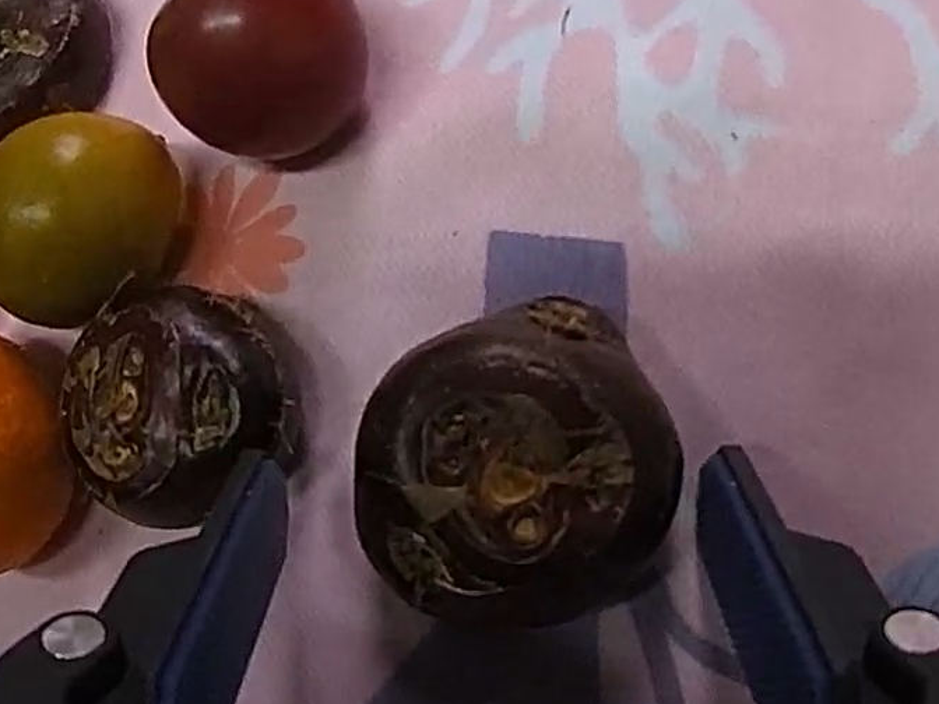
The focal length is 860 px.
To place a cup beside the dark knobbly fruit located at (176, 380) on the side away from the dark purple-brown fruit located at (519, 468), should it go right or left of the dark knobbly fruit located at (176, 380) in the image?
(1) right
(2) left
(2)
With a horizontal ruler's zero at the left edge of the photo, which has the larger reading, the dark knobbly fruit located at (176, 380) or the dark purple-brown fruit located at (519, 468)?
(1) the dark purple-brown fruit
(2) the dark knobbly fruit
(1)
